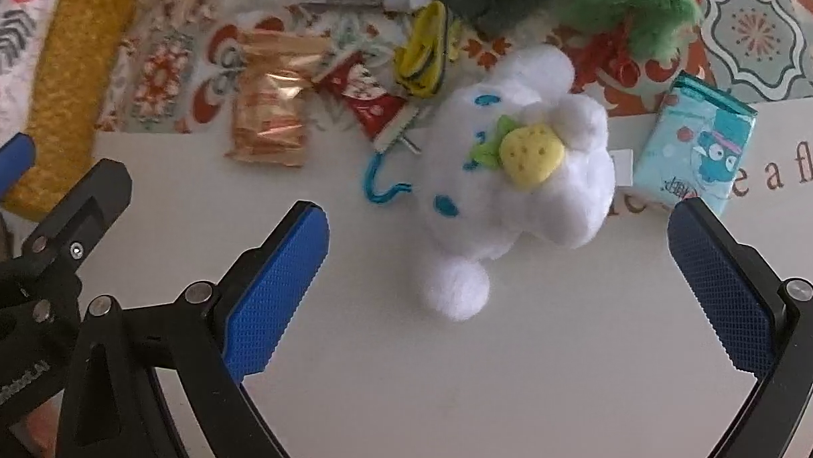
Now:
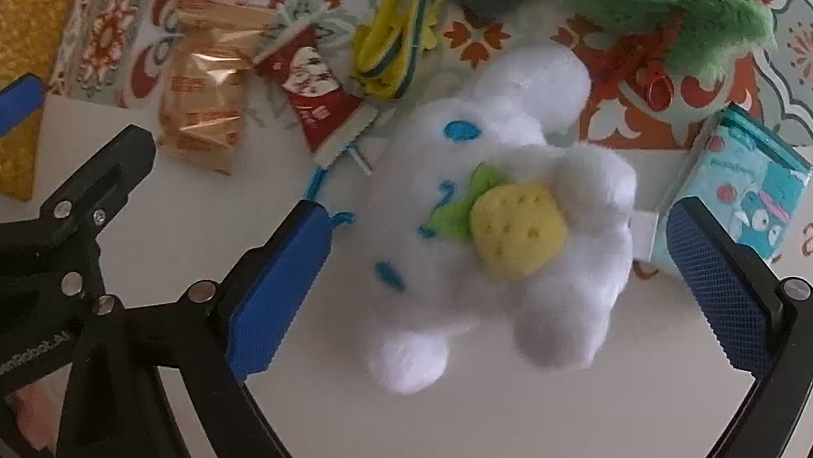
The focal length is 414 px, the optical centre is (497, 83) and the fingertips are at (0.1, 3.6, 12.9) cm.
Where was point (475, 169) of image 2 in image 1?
[499, 120]
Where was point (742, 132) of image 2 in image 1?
[692, 90]
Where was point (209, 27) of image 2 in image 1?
[276, 55]
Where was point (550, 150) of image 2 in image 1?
[547, 104]
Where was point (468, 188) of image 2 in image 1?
[495, 132]
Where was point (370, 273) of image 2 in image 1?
[430, 208]
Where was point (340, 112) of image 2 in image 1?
[390, 110]
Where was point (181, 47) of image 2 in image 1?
[248, 74]
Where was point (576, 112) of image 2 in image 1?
[565, 90]
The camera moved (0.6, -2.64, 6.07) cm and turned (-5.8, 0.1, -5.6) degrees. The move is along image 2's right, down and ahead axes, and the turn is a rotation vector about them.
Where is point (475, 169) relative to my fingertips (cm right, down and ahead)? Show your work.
Match in image 1: (499, 120)
Lens distortion: small
Without the rotation = (499, 120) rotated by (5.8, -0.1, 5.6) degrees = (497, 78)
Shift in y = 78 - 169 = -91 px
Pixels from centre = 78 - 83 = -5 px
Depth = (focal length × move down - pixels from centre × move ahead) / shift = (414 × (-2.64) - (-5) × 6.07) / (-91) = (-1092.96 - (-30.35)) / (-91) = -1062.61 / (-91) = 11.7 cm
Right of the camera = (x - centre x) × depth / focal length = (475 - 497) × 11.7 / 414 = -0.6 cm
Down from the camera = (y - centre y) × depth / focal length = (169 - 83) × 11.7 / 414 = 2.4 cm
Offset = (right, down, depth) - fingertips = (-0.6, 2.4, 11.7) - (0.1, 3.6, 12.9) = (-0.7, -1.2, -1.2) cm
Between the fingers? maybe
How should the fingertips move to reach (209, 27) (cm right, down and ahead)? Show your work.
Match in image 1: (276, 55)
Lens distortion: too large to triangulate
Estimated depth ≈ 16.2 cm
Right of the camera ≈ -13.8 cm
Down from the camera ≈ -2.7 cm
Offset = (right, down, depth) - fingertips = (-13.8, -2.7, 16.2) - (0.1, 3.6, 12.9) = (-13.9, -6.3, 3.3) cm
Between the fingers? no
